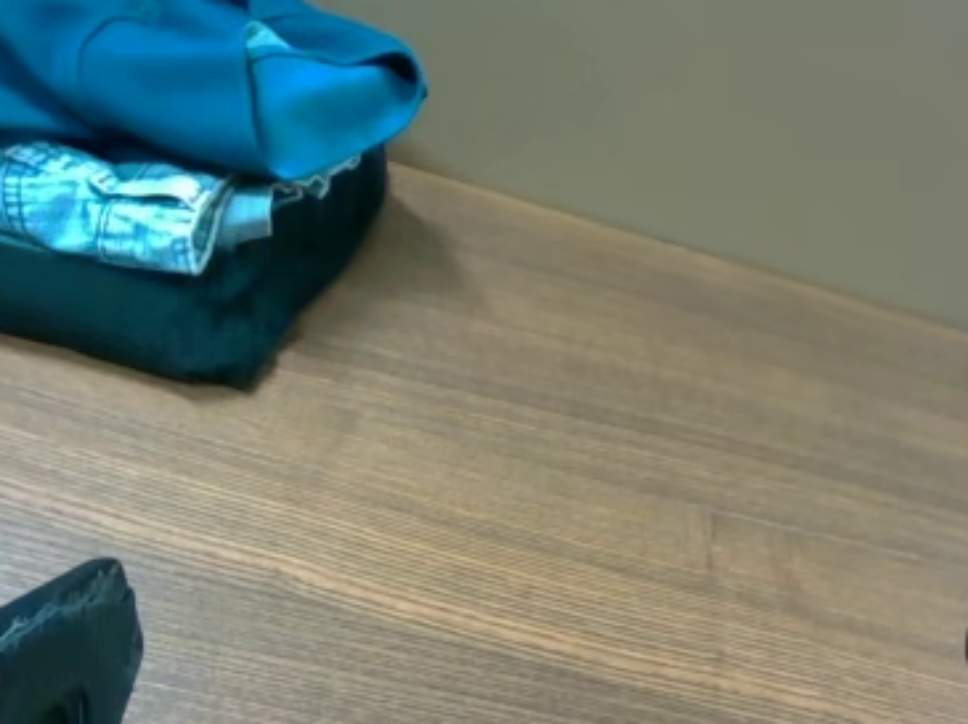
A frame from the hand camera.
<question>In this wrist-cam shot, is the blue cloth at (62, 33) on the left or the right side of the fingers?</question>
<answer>left</answer>
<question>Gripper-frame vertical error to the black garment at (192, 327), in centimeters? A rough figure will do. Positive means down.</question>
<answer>10</answer>
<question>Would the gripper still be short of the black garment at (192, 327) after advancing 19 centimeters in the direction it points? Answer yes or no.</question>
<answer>yes</answer>
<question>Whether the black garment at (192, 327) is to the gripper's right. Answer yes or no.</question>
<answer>no</answer>
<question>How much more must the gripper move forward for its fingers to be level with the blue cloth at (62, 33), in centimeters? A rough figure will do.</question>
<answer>32</answer>
